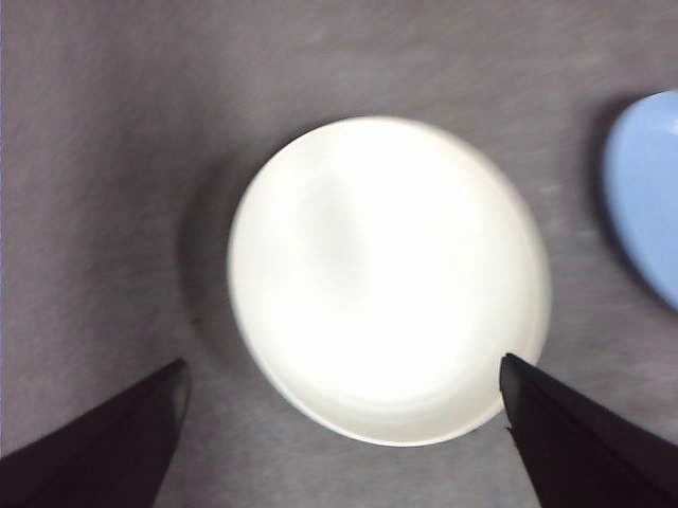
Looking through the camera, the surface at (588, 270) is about 362 millimetres away.
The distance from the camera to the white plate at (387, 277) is 319 millimetres.
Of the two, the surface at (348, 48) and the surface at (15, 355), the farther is the surface at (348, 48).
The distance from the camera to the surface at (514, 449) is 315 millimetres.
